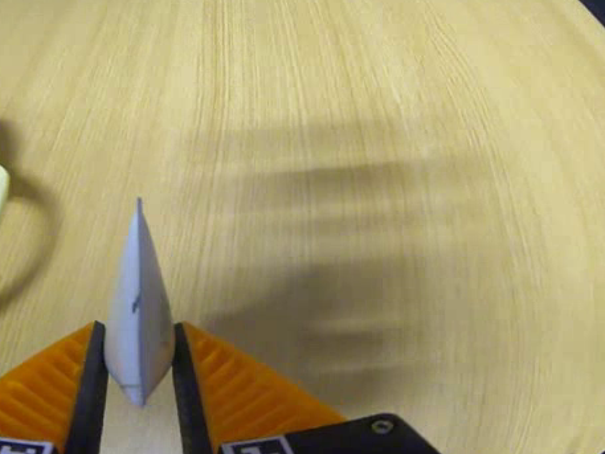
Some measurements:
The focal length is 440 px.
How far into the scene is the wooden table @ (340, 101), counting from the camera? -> ~0.329 m.
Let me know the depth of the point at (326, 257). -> ~0.275 m.
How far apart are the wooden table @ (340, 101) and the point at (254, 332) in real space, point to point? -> ~0.206 m.
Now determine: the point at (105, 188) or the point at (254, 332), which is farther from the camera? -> The point at (105, 188).
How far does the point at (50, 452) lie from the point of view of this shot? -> ~0.065 m.
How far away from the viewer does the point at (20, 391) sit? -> ~0.088 m.
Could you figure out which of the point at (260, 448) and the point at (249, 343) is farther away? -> The point at (249, 343).
